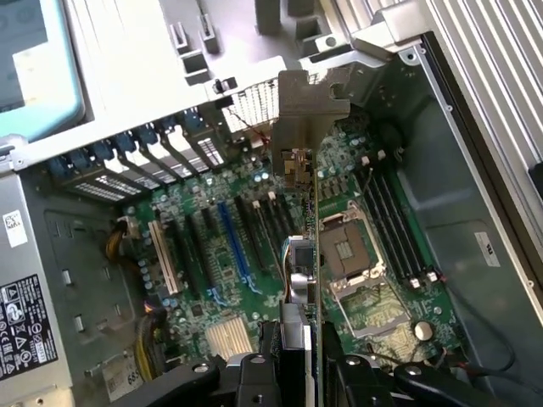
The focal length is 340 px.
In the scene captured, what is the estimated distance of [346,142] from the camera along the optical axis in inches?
15.93

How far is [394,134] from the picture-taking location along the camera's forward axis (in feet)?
1.20

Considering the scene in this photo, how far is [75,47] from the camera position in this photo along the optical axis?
18.01 inches

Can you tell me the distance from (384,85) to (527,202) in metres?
0.26

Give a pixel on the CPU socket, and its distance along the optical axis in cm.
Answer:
(348, 249), 38.5 cm

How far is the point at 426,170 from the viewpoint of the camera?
0.33 metres

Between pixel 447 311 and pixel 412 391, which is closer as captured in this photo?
pixel 412 391

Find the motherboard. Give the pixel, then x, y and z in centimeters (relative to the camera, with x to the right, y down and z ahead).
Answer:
(254, 254), at (-1.8, 5.4, 38.0)

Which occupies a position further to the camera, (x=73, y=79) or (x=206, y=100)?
(x=73, y=79)

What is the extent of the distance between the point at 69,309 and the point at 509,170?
1.650 ft

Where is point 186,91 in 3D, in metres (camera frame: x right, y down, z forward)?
(-0.065, -0.090, 0.256)

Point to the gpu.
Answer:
[315,229]

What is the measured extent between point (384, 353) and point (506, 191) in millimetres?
221

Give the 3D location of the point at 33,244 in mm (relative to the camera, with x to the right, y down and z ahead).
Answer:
(-179, 28, 249)

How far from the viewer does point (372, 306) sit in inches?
14.80

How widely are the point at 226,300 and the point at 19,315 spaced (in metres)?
0.20

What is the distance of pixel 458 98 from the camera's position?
0.25 m

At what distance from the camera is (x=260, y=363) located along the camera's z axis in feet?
0.32

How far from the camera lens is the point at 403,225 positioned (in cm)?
38.5
